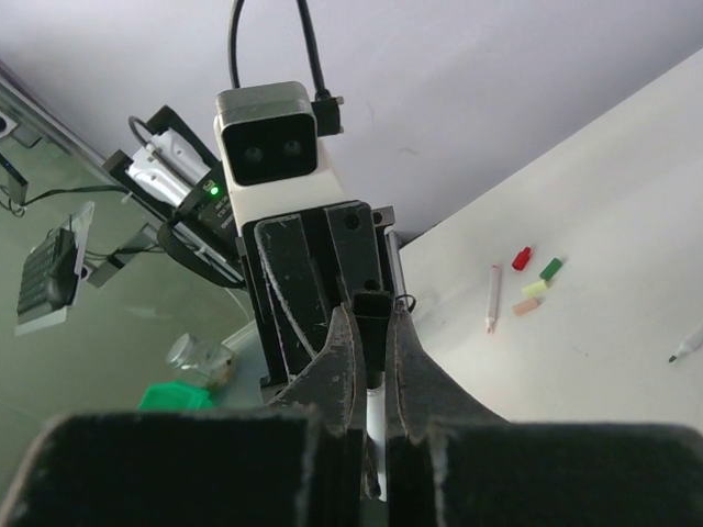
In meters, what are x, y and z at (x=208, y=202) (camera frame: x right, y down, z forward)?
(-0.084, -0.036, 0.285)

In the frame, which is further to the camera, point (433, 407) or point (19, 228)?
point (19, 228)

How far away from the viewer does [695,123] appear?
0.58 metres

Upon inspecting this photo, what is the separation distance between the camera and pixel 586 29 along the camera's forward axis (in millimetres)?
713

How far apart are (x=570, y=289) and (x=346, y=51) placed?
0.49 metres

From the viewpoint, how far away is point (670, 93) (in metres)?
0.65

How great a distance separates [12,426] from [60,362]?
333 mm

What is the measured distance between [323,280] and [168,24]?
0.67 metres

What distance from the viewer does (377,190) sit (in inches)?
34.44

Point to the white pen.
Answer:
(375, 412)

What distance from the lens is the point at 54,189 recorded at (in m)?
0.87

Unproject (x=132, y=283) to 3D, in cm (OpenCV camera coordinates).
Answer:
(-54.5, 5.1, 121.8)

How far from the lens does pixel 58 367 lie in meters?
1.40

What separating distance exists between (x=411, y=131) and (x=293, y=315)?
66.7 centimetres

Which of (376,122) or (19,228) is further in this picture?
(19,228)

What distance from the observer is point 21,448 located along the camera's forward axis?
5.152ft

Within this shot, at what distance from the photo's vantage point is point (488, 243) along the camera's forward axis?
27.88 inches
